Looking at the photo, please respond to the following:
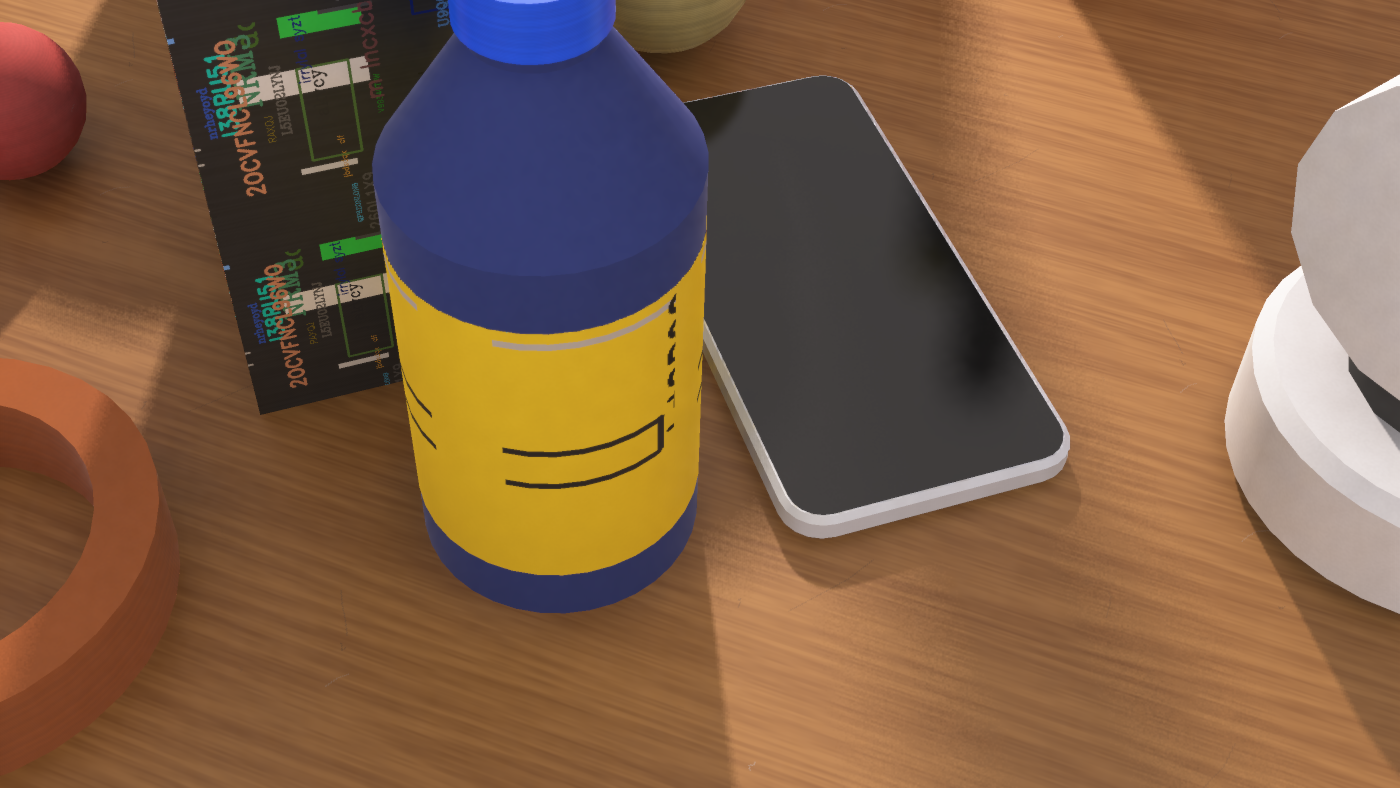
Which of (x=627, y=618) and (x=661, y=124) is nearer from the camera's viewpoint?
(x=661, y=124)

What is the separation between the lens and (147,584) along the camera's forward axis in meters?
0.389

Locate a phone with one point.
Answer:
(853, 322)

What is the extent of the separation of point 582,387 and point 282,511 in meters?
0.111

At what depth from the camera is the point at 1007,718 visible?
393mm

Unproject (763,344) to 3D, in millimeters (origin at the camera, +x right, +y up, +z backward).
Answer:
(16, 13, -454)

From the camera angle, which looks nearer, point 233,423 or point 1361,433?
point 1361,433

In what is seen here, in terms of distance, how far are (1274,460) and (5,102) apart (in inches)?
13.16

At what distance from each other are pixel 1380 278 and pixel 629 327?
0.518 feet

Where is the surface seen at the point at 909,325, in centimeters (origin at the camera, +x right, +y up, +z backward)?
(5.4, 1.8, -46.0)

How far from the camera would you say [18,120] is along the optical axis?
0.473 meters

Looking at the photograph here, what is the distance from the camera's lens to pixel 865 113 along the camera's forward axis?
1.692 feet

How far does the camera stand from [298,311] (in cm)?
42.4

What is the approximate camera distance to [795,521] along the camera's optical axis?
42.1 cm

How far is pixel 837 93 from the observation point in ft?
1.710

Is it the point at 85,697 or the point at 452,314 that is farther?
the point at 85,697

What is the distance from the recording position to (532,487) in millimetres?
374

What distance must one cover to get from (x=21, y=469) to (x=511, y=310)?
0.166 metres
